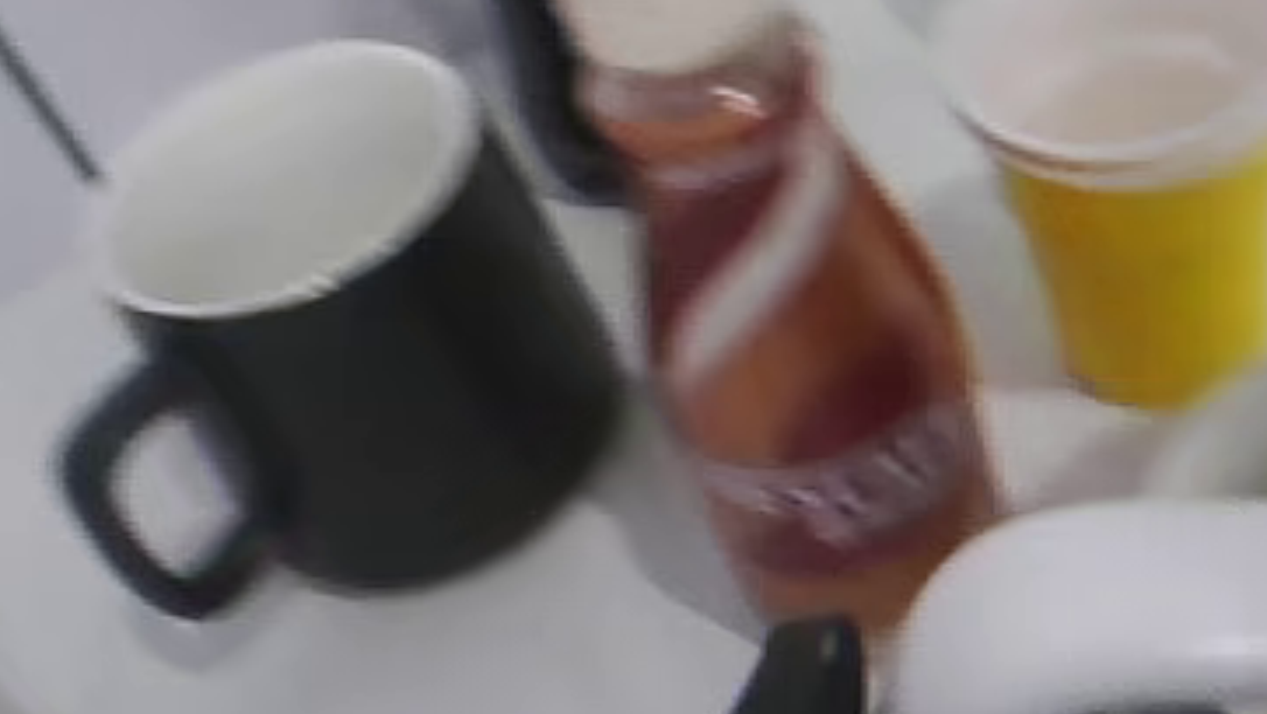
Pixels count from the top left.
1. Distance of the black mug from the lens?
around 12.8 inches
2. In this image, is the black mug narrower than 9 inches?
yes
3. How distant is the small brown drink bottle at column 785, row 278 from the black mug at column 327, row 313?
around 4.0 inches
